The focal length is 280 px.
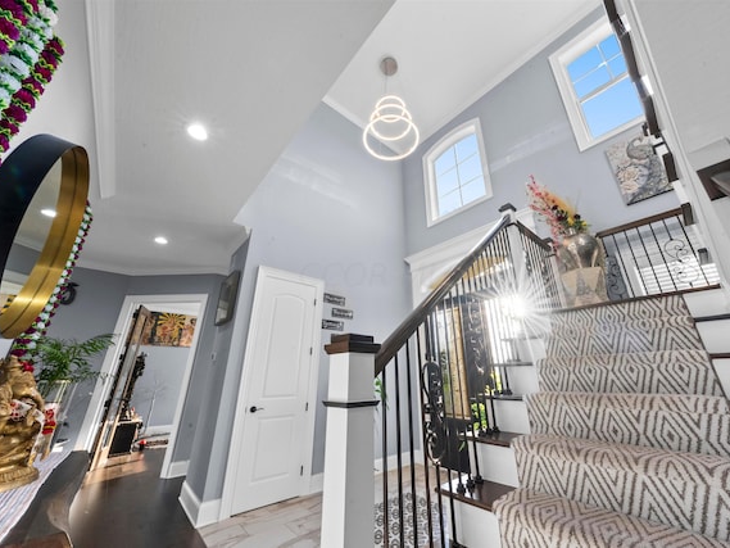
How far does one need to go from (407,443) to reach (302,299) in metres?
2.56

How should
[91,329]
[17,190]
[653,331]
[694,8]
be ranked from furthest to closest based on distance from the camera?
1. [91,329]
2. [653,331]
3. [17,190]
4. [694,8]

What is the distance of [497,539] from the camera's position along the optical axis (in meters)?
1.13

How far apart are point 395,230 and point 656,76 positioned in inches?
177

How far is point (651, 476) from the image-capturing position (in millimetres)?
968

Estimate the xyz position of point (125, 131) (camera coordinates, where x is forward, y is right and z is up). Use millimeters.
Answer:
(2026, -1612, 965)

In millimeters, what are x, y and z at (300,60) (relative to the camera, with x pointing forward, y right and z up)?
(1542, -334, 1141)

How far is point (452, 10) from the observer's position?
435cm

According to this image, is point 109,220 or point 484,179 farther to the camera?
point 484,179

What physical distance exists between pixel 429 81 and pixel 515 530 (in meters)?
6.26

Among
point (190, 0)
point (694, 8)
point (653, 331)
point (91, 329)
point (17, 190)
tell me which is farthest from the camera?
point (91, 329)

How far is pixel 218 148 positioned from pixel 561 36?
17.5ft

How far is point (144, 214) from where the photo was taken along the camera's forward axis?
10.2 feet

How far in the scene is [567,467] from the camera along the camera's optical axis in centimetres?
116

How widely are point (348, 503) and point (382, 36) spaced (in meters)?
6.04

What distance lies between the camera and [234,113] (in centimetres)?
185

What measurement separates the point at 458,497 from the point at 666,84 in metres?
1.84

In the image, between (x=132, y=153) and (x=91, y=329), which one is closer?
(x=132, y=153)

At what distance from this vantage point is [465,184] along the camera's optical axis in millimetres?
5028

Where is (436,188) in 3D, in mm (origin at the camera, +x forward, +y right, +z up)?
(5553, 1460, 1709)

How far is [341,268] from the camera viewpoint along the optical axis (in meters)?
4.24

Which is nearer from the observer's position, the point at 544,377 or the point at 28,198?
the point at 28,198

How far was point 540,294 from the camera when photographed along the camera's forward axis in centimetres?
250
